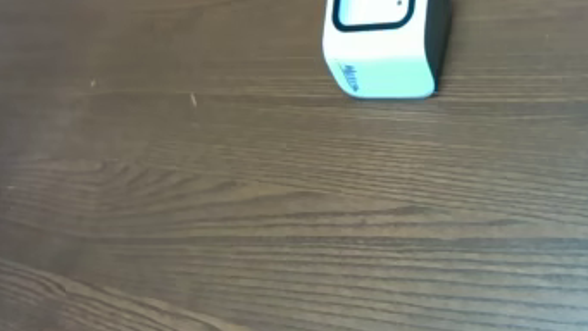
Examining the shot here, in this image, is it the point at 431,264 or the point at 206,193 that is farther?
the point at 206,193

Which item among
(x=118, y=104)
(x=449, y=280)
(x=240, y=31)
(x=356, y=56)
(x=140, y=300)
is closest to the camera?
(x=449, y=280)

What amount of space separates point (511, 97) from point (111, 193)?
40.7 centimetres

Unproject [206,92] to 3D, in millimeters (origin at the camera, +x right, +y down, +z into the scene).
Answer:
(-88, -75, 609)

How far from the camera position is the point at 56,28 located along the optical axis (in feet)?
2.731

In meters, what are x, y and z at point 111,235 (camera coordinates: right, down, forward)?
(-0.173, 0.069, 0.577)

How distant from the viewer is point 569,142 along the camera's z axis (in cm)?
37.9

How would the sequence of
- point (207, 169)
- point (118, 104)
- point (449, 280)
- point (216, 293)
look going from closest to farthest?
point (449, 280), point (216, 293), point (207, 169), point (118, 104)

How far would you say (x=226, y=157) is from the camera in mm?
548

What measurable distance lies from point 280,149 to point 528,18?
0.801 ft

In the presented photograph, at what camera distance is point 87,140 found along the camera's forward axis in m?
0.673

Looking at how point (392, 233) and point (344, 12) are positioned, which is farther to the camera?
point (344, 12)

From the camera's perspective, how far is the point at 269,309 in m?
0.444

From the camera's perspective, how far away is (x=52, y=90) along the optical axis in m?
0.759

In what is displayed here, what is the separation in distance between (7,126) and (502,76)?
2.033 ft

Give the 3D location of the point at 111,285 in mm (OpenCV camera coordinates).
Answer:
(-165, 111, 545)

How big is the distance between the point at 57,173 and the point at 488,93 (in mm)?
479

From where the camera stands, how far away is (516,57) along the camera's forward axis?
0.435 meters

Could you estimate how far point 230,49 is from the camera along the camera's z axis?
2.042ft

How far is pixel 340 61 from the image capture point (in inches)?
18.15

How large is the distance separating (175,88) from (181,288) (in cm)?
23.6

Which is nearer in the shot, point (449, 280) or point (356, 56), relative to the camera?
point (449, 280)

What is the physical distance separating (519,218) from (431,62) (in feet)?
0.473
